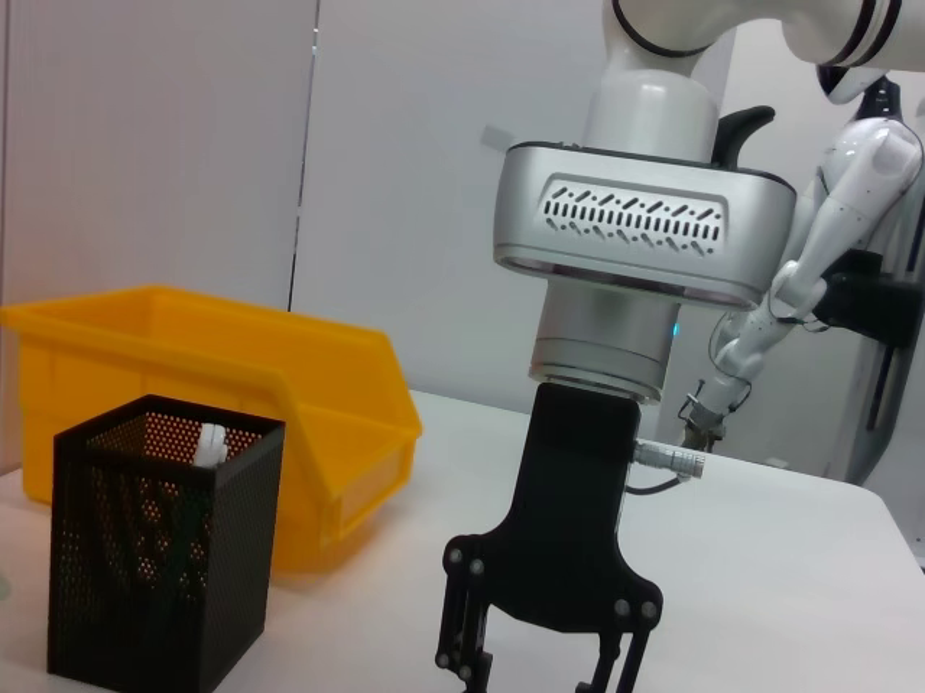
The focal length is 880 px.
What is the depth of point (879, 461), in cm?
197.7
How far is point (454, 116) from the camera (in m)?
0.860
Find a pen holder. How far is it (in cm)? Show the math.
Position in the image: (162, 540)
Edge pixels: (53, 535), (268, 557)
Span in pixels = √((268 - 53)² + (557 - 535)²) = 216 px
Actual span ≈ 9.6 cm
Distance = focal length · actual span / span in pixels = 880 · 9.6 / 216 = 39.1 cm
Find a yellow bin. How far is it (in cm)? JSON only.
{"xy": [94, 352], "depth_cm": 49.2}
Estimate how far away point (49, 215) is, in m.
0.574
